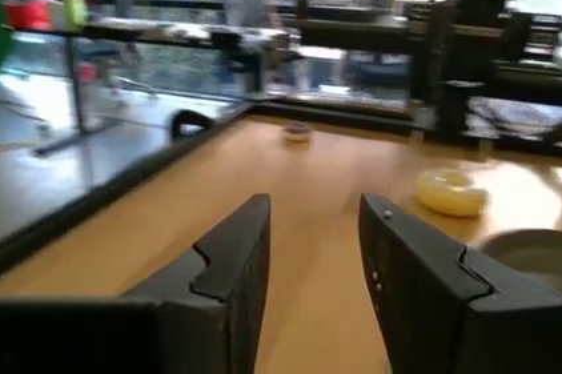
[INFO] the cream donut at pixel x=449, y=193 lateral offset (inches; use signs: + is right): 7
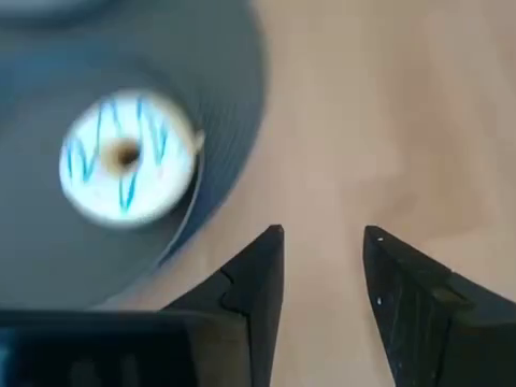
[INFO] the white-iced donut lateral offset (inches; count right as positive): -4
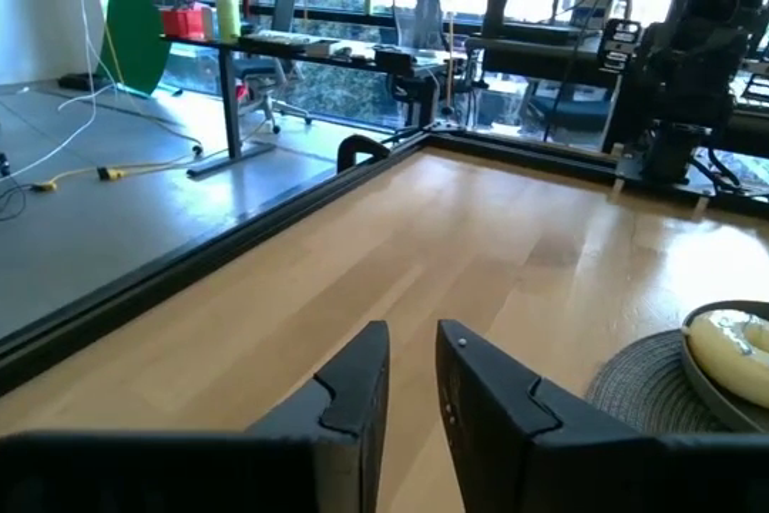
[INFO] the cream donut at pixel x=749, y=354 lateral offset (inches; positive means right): 9
